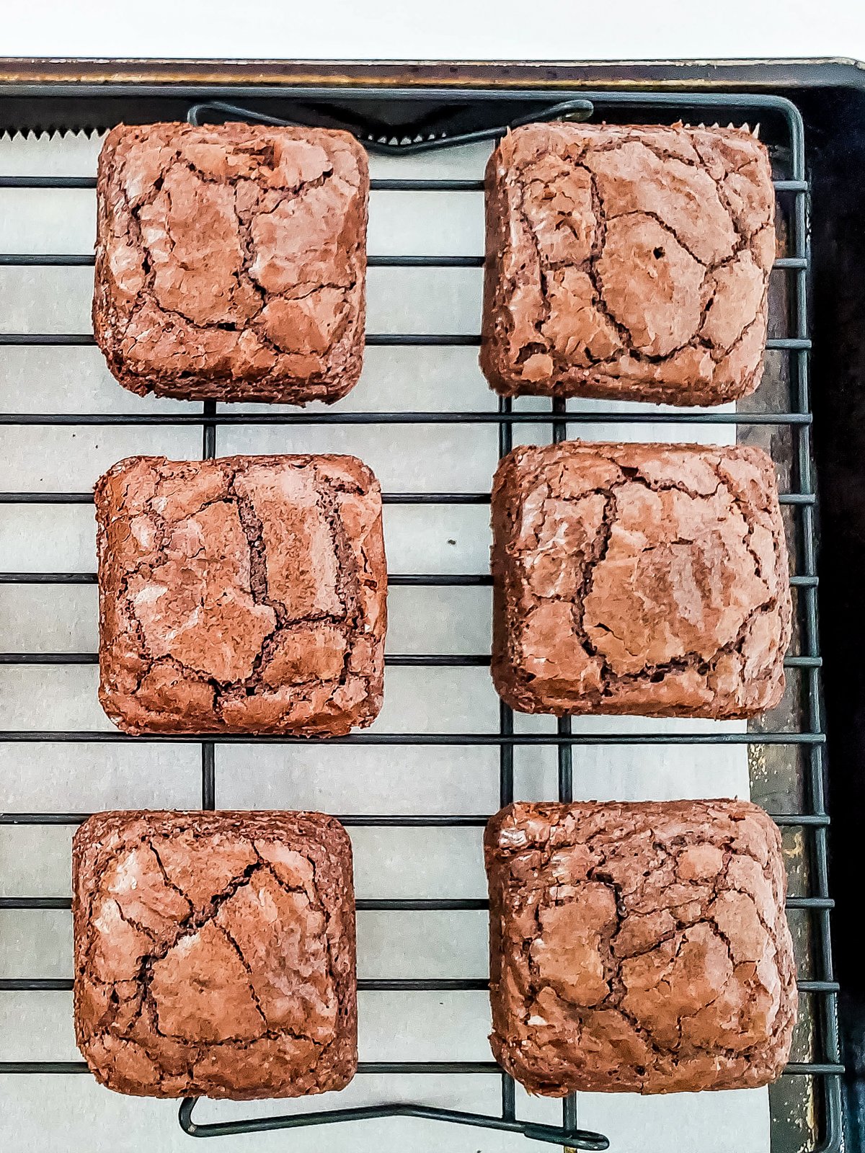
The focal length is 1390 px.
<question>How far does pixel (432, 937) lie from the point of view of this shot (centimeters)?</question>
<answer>Roughly 33.8 cm from the viewpoint.</answer>
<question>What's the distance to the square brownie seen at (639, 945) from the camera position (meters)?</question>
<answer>Looks like 0.298 m.</answer>
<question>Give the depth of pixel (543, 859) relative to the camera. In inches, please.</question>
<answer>The depth is 11.9 in.</answer>
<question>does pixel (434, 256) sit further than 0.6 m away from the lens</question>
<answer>no</answer>
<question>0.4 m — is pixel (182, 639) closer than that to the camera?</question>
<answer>yes</answer>
